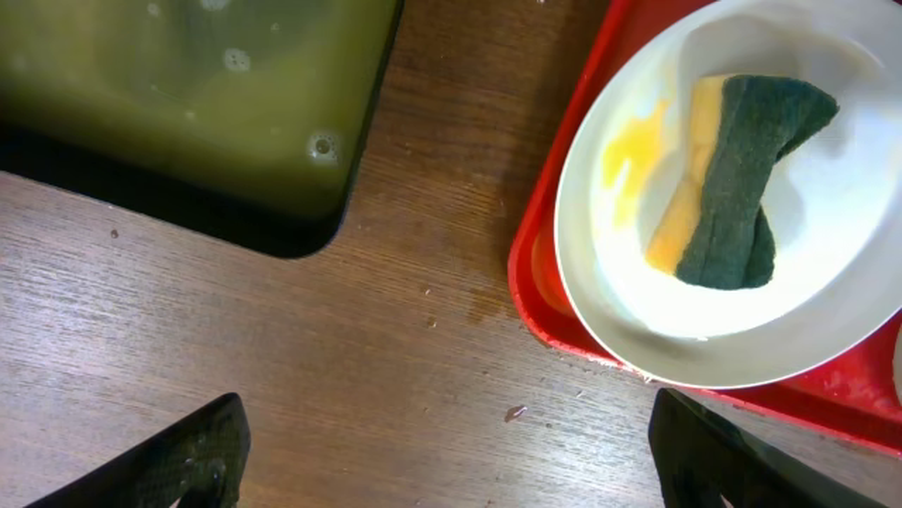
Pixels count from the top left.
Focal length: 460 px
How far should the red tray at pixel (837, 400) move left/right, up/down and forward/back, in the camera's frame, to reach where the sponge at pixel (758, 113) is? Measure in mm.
left 99 mm; up 144 mm; back 77 mm
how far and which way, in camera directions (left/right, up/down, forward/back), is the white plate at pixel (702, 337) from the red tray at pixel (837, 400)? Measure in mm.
left 88 mm; up 39 mm; back 14 mm
